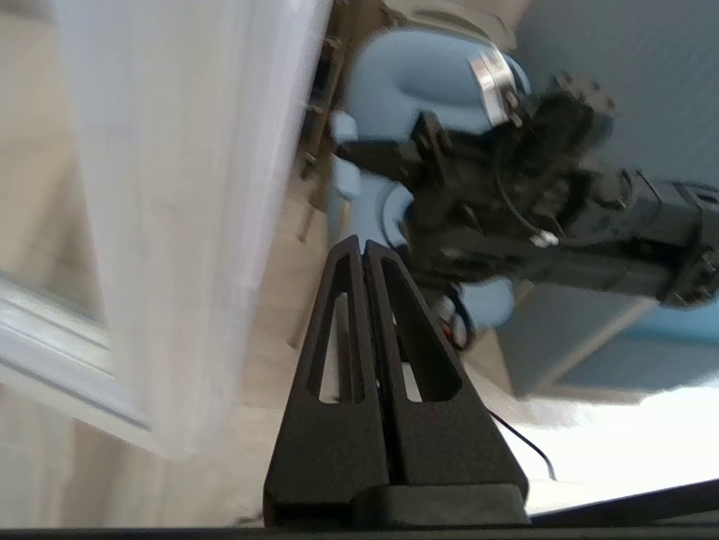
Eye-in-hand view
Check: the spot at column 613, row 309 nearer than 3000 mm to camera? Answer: Yes.
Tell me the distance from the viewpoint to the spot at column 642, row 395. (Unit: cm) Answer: 167.8 cm.
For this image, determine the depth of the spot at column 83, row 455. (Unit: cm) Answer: 75.0 cm.
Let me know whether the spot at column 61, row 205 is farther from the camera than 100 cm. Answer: No.
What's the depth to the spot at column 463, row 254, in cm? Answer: 46.2 cm.
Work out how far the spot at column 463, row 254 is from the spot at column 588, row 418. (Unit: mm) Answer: 1407 mm.
